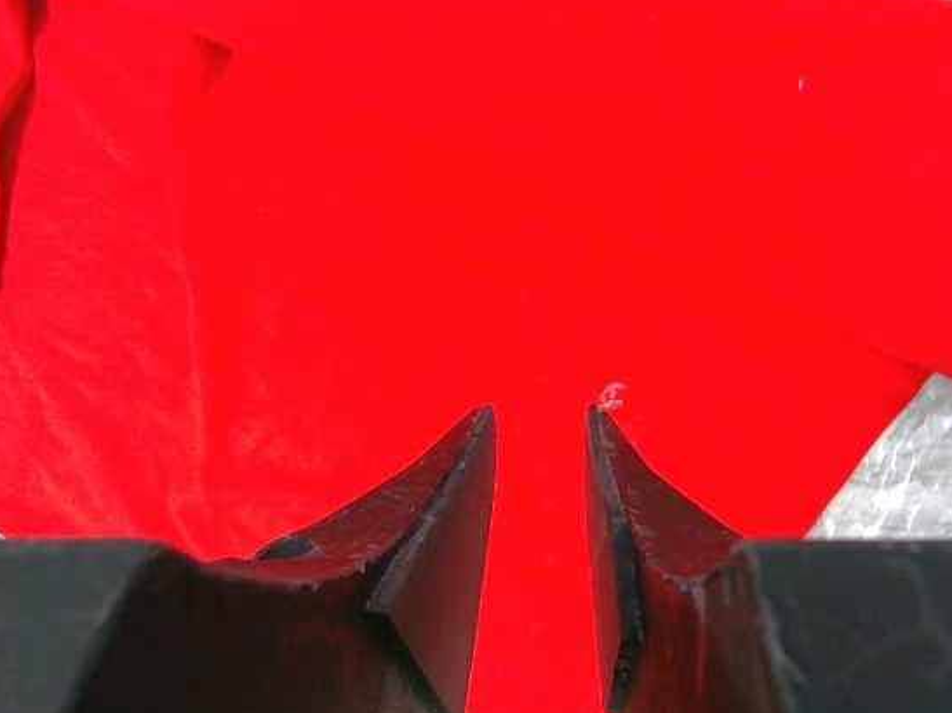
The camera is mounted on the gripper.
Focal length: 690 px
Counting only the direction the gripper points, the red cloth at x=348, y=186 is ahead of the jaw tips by 4.6in.
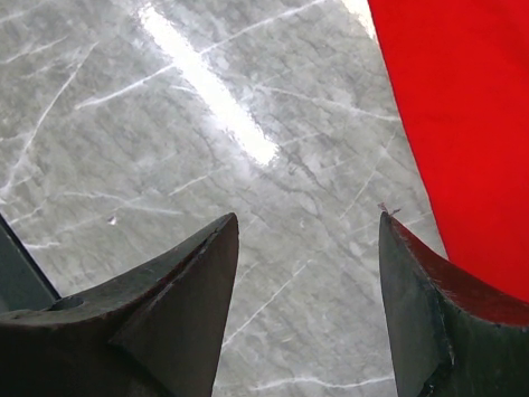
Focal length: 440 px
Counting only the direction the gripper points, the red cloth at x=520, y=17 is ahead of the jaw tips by 5.0in.
